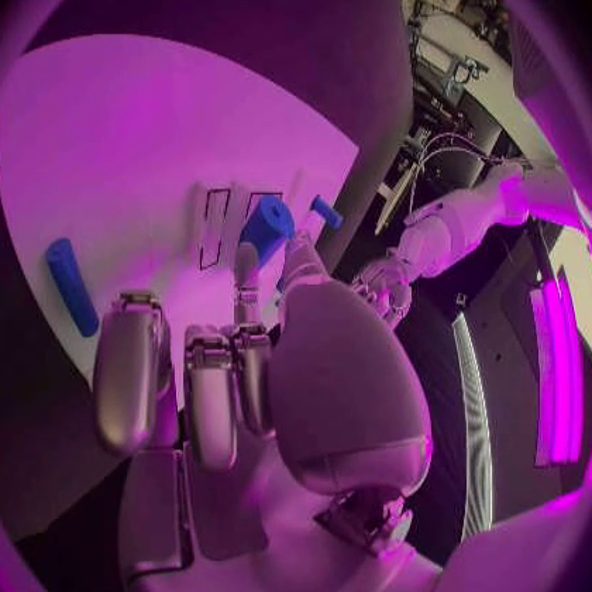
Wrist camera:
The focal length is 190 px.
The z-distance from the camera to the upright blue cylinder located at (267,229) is 5.3 inches.
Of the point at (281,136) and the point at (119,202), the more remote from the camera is the point at (281,136).
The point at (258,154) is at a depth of 5.3 inches.
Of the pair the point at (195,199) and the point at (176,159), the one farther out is the point at (195,199).
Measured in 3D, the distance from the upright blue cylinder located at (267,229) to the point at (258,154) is 2.1 inches.
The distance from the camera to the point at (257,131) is 4.7 inches.
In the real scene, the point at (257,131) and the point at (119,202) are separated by 4.0 inches, point to point.
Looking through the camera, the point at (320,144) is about 7.5 inches away.
